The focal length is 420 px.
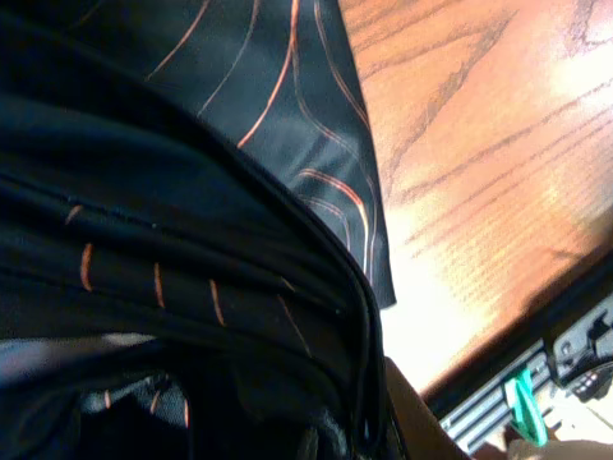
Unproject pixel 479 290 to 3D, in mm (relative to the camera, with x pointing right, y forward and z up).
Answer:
(111, 256, -39)

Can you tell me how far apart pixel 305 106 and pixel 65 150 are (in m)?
0.08

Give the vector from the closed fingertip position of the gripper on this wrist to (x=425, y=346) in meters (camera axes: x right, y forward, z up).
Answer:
(0.067, 0.164, -0.041)

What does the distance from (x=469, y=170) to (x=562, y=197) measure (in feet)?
0.28

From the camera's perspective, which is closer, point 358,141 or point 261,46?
point 261,46

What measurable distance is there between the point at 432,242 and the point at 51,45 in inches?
7.24

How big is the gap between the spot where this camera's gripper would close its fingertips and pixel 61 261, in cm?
7.9

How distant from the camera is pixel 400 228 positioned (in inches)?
8.43

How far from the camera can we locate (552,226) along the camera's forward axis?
259 millimetres

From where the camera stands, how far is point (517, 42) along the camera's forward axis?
196 millimetres

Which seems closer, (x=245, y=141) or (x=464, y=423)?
(x=245, y=141)

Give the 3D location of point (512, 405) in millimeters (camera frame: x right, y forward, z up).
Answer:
(148, 283, -127)

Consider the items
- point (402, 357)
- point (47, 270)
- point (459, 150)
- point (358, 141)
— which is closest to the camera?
point (47, 270)

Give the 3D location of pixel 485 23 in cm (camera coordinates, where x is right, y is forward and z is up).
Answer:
(8.4, 18.5, 9.7)

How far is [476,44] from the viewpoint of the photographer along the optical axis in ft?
0.62

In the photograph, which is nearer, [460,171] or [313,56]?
[313,56]

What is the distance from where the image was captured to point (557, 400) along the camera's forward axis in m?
0.30

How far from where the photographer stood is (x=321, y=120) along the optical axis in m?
0.17

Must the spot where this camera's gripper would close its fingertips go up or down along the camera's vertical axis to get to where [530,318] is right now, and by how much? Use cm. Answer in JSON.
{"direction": "down", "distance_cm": 3.1}

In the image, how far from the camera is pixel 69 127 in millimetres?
121

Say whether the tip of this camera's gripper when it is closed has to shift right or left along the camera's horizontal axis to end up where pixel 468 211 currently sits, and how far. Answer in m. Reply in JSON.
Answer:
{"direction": "right", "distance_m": 0.082}

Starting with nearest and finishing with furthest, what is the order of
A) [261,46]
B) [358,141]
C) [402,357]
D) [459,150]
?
[261,46]
[358,141]
[459,150]
[402,357]

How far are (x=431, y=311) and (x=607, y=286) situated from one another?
14.2cm

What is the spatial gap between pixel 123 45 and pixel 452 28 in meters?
0.14

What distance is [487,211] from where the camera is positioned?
9.14 inches

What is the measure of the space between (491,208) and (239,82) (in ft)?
0.52

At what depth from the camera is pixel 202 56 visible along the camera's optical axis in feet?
0.48
